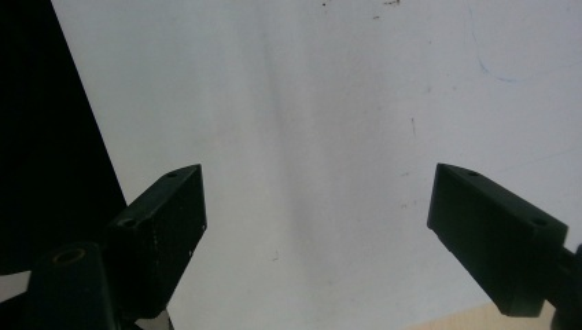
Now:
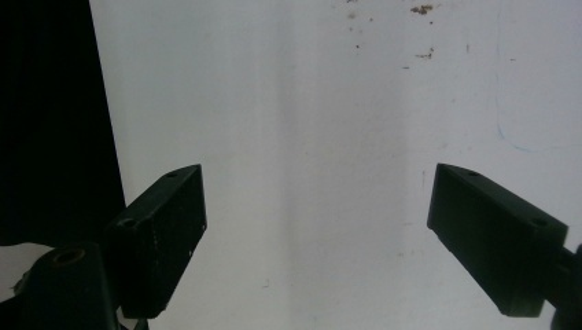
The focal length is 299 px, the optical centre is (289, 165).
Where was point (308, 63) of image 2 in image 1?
[277, 30]
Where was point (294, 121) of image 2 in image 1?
[274, 90]
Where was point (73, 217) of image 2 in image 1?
[77, 221]
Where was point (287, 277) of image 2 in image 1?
[295, 246]
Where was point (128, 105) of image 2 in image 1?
[109, 101]
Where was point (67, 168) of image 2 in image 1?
[63, 173]
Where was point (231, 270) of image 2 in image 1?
[239, 247]
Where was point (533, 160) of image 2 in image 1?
[521, 89]
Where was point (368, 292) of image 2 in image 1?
[378, 248]
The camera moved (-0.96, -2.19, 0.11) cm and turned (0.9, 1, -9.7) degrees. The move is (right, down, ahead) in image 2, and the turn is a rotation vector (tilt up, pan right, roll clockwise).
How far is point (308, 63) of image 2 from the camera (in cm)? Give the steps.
Same point in image 1: (277, 30)
Lens distortion: small
Without the rotation = (277, 30) rotated by (-0.9, -1, 9.7) degrees = (294, 35)
Disparity in y = 35 - 63 = -28 px
Pixels from centre = 35 - 165 = -130 px
Depth = (focal length * move down - pixels from centre * move ahead) / disparity = (299 * (-2.19) - (-130) * 0.11) / (-28) = (-654.81 - (-14.3)) / (-28) = -640.51 / (-28) = 22.9 cm
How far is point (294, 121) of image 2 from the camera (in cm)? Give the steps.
Same point in image 1: (274, 90)
Lens distortion: small
Without the rotation = (274, 90) rotated by (-0.9, -1, 9.7) degrees = (281, 93)
Disparity in y = 93 - 121 = -28 px
Pixels from centre = 93 - 165 = -72 px
Depth = (focal length * move down - pixels from centre * move ahead) / disparity = (299 * (-2.19) - (-72) * 0.11) / (-28) = (-654.81 - (-7.92)) / (-28) = -646.89 / (-28) = 23.1 cm
